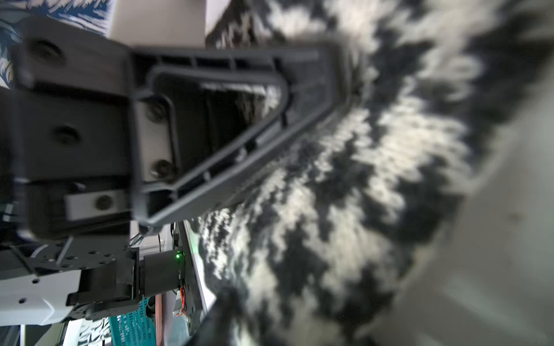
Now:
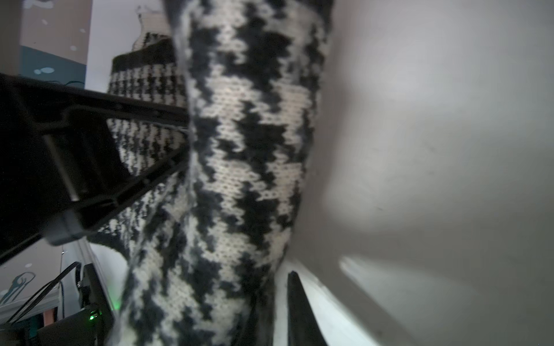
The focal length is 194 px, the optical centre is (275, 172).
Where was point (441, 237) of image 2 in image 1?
out of view
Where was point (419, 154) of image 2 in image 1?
out of view
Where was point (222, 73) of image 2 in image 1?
moved
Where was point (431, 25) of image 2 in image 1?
out of view
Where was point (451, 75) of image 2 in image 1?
out of view
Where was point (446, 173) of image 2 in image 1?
out of view
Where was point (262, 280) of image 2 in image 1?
moved
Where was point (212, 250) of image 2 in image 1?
moved
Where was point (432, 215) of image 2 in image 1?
out of view
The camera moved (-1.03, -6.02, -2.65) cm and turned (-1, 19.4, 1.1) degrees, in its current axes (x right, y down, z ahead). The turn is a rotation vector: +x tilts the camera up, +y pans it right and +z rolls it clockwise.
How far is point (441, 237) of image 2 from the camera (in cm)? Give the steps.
Match in image 1: out of view, so can't triangulate
Estimated depth ≈ 7.3 cm
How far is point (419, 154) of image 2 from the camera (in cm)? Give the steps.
Match in image 1: out of view, so can't triangulate
Estimated depth ≈ 7.5 cm
